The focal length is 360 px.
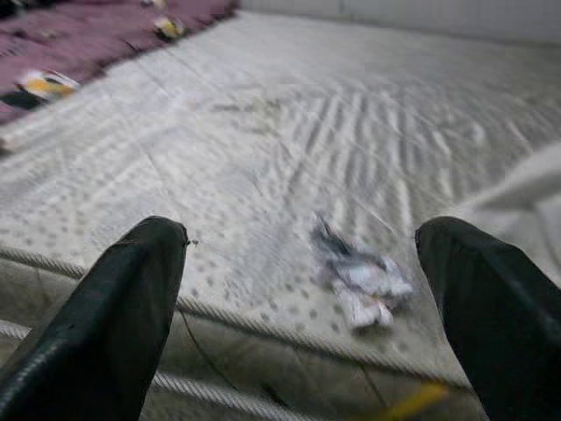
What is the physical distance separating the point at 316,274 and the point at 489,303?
0.252 m

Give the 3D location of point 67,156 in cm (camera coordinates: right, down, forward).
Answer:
(-28.5, -6.9, 48.1)

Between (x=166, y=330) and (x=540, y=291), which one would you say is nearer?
(x=540, y=291)

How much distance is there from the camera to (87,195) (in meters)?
0.415

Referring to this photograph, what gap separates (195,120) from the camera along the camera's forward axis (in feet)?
1.921

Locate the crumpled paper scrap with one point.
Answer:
(358, 275)

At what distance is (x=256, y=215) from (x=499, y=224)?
0.796ft

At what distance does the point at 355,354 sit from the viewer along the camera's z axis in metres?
0.273

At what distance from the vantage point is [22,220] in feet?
1.233

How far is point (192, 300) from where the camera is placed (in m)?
0.304

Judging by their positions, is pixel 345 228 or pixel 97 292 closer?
pixel 97 292

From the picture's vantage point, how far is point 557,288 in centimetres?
6.3

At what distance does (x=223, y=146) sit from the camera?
1.711 ft

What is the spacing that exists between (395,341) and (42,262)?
0.321 metres

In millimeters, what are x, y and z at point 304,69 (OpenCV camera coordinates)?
(61, -322, 833)

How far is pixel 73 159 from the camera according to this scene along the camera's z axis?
1.560 feet

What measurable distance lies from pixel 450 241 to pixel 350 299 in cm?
22.2

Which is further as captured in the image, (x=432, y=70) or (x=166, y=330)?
(x=432, y=70)
